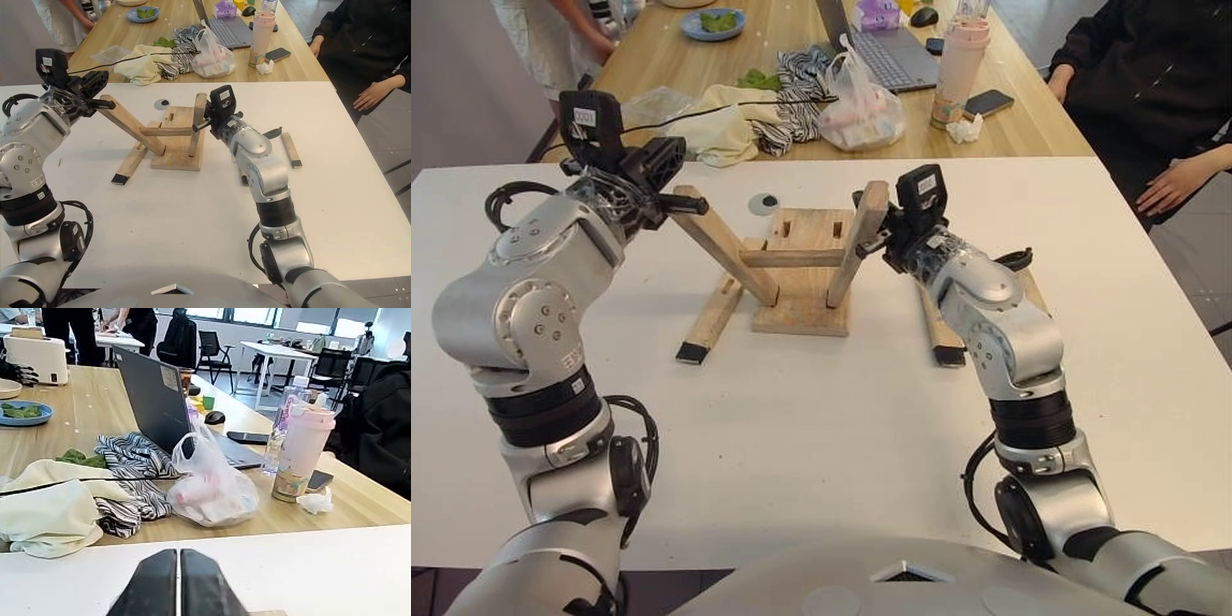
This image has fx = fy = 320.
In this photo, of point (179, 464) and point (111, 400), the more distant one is point (111, 400).
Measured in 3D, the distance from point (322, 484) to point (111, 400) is 0.717 m.
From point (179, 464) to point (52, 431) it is 0.398 m.
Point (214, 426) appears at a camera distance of 1.024 m.
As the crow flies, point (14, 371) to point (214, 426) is 0.736 m.
